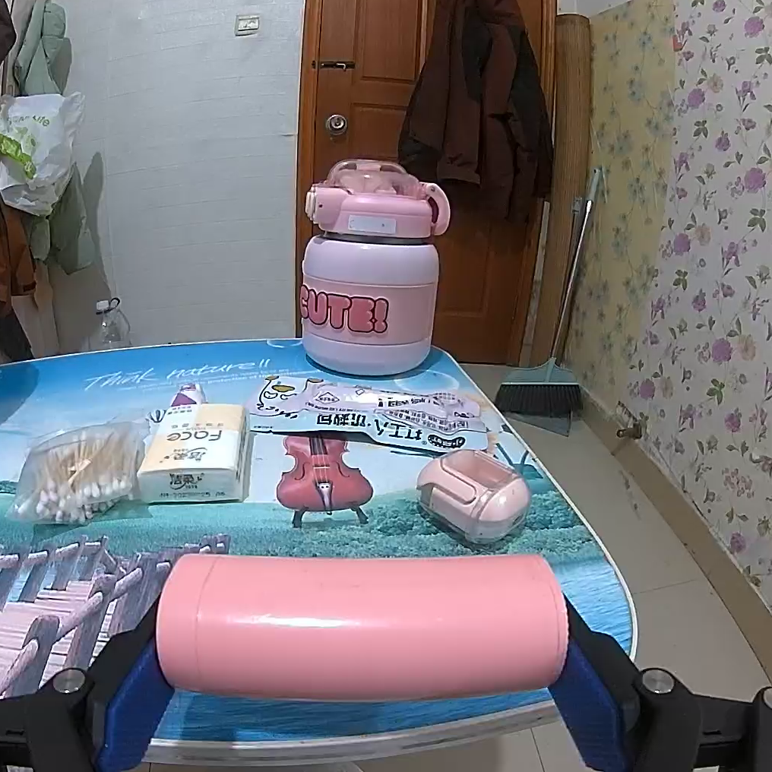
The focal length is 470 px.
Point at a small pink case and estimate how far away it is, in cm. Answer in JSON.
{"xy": [475, 498], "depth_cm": 18.2}
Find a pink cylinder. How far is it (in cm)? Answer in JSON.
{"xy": [361, 624], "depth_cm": 8.5}
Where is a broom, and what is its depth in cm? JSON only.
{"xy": [543, 384], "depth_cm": 140.0}
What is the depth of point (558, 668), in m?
0.084
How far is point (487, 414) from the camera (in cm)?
30.1
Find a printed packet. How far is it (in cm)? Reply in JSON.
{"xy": [376, 411], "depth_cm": 27.8}
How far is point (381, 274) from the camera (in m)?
0.297
